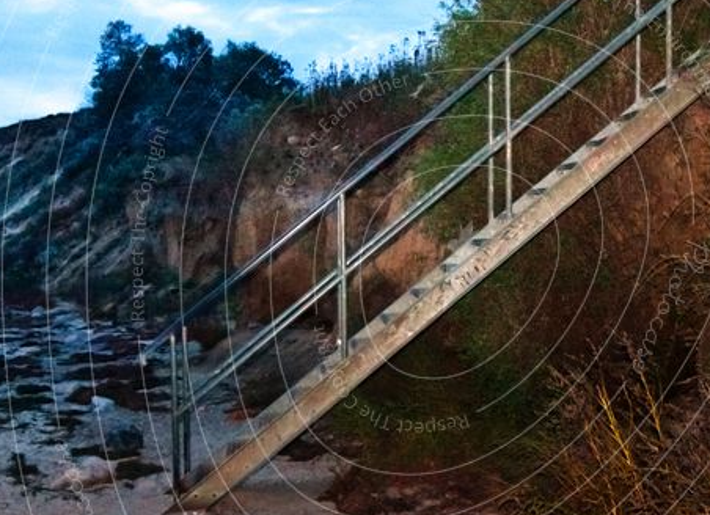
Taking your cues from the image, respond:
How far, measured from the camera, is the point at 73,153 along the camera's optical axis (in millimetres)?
26464

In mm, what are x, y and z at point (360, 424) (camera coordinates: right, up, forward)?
(48, -1459, 10505)

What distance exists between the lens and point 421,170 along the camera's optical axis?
449 inches

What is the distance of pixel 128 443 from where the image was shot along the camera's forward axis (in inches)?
438

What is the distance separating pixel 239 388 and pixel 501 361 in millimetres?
3838

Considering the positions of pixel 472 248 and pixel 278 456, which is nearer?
pixel 472 248

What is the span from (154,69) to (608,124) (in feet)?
51.9

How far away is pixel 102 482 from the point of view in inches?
384

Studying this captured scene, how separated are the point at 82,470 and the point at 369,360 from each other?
117 inches

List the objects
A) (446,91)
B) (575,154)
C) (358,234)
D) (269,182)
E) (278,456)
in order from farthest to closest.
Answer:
(269,182) → (358,234) → (446,91) → (278,456) → (575,154)

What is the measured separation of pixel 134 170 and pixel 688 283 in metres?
15.8

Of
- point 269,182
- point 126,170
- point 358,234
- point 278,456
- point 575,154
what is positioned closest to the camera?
point 575,154

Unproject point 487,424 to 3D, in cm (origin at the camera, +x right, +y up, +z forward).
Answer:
(107, -135, 967)

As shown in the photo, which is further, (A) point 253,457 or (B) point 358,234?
(B) point 358,234

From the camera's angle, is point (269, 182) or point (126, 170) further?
point (126, 170)

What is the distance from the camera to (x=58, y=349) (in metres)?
17.4

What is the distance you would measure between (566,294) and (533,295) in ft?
0.92

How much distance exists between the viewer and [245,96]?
21905 mm

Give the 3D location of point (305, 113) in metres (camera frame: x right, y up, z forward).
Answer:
(-0.78, 2.30, 19.60)

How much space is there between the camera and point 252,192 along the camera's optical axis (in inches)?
759

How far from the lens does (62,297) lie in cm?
2422

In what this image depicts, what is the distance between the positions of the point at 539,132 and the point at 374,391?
9.56 feet

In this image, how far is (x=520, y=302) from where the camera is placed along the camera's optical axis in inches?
378
